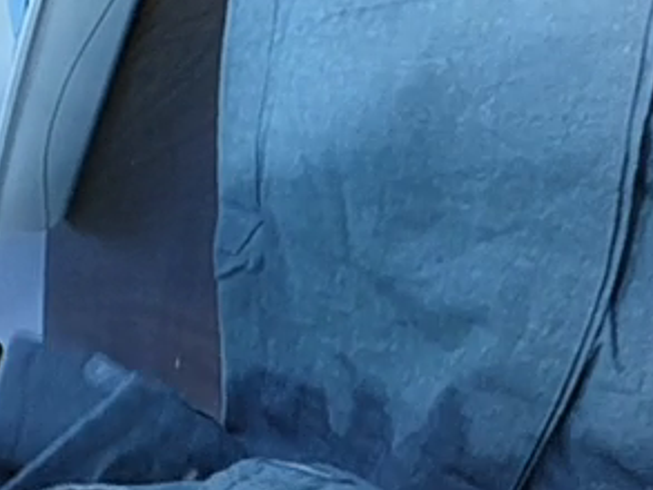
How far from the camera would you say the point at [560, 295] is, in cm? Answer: 17.2 cm
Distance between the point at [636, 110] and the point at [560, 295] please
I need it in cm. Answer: 4.7 cm
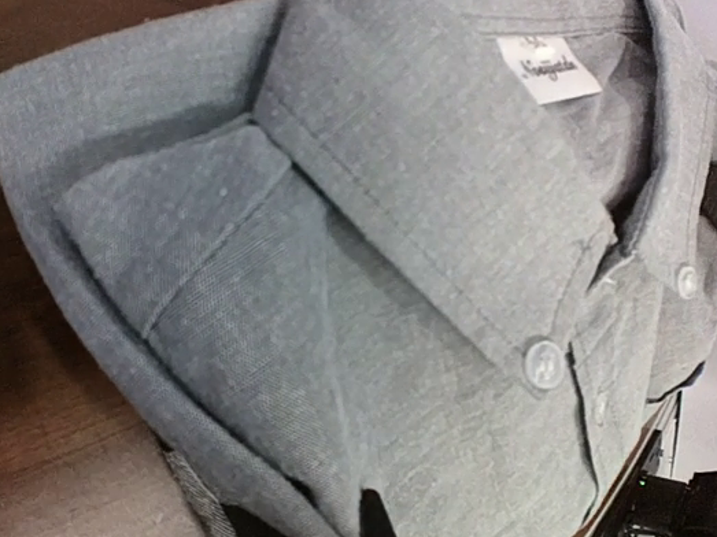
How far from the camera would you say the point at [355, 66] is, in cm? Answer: 9.3 cm
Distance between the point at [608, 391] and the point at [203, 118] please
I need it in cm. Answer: 15.9 cm
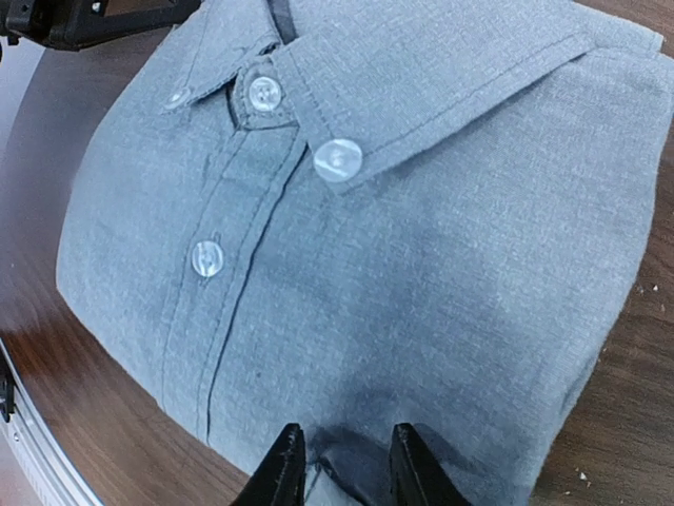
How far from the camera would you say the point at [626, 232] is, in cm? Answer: 6.8 cm
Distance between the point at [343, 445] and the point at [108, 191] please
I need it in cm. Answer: 14.7 cm
